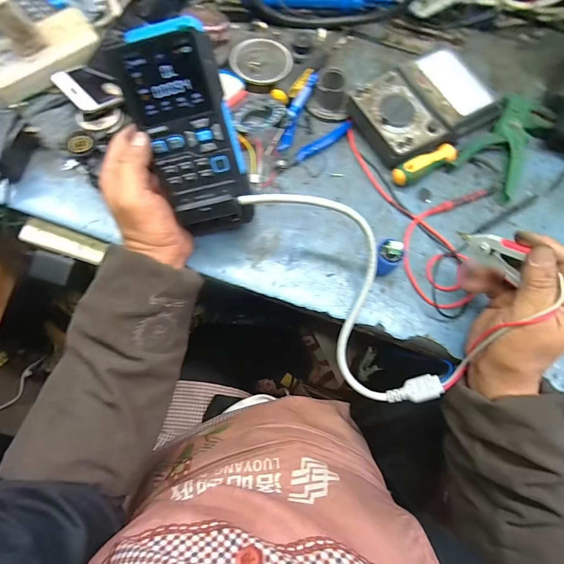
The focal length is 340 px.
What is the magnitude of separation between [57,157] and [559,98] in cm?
65.4

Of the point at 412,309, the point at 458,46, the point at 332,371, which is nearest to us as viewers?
the point at 412,309

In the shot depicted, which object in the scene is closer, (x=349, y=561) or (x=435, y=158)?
(x=349, y=561)

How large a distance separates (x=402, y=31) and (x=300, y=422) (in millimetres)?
584

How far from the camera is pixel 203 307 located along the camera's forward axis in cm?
111.7

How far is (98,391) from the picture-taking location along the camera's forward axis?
286 mm

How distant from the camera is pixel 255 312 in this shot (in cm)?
112.5

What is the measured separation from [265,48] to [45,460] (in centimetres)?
54.4

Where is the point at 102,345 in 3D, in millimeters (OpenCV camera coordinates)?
(-158, 56, 298)

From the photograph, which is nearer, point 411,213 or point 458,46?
point 411,213

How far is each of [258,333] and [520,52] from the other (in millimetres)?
870

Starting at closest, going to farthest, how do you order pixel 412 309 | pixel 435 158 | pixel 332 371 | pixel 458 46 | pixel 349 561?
1. pixel 349 561
2. pixel 412 309
3. pixel 435 158
4. pixel 458 46
5. pixel 332 371

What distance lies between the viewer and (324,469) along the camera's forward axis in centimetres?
31.3

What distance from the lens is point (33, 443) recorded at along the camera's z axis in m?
0.279

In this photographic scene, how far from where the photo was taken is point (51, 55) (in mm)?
426

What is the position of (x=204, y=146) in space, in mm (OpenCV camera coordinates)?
(-74, -129, 321)

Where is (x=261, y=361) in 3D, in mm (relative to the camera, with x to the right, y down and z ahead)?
(-65, 251, 1068)

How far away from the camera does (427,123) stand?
0.416 metres

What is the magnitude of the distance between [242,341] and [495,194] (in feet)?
2.600

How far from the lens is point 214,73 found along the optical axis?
0.969ft

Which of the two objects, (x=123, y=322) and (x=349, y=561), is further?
(x=123, y=322)

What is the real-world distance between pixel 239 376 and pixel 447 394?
78.5 centimetres

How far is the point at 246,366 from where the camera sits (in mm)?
1049
